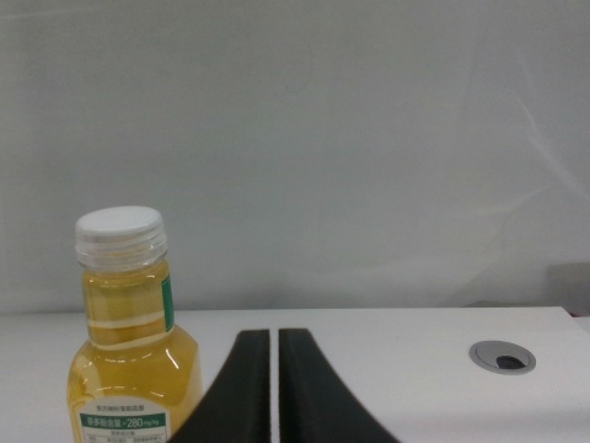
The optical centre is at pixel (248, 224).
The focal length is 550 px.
[request] Could you estimate how far the bottle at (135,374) is from the gripper's fingertips in each direction? Please give signed x, y, z in inches, where the axes are x right, y down, z forward.
[reply] (-2.3, 1.4, 5.0)
